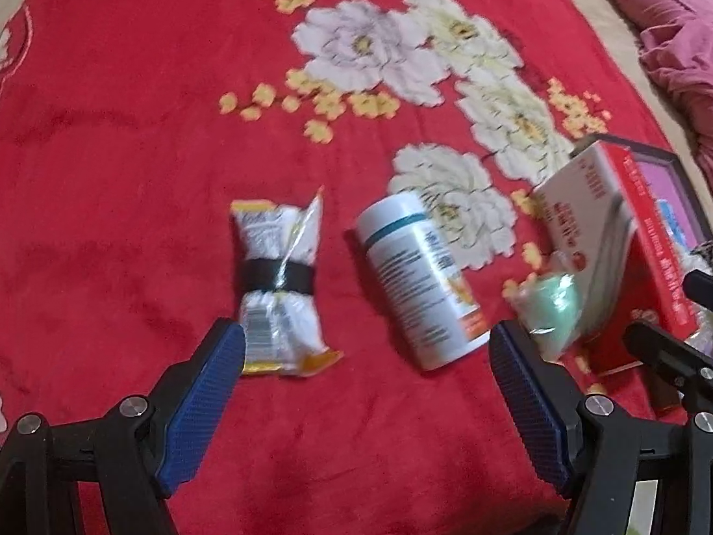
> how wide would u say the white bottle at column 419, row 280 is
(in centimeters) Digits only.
4.9
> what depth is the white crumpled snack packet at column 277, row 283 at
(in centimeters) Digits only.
21.6
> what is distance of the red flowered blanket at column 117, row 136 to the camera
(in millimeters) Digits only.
245
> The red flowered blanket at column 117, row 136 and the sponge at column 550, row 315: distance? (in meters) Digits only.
0.338
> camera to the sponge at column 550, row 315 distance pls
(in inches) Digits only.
10.3
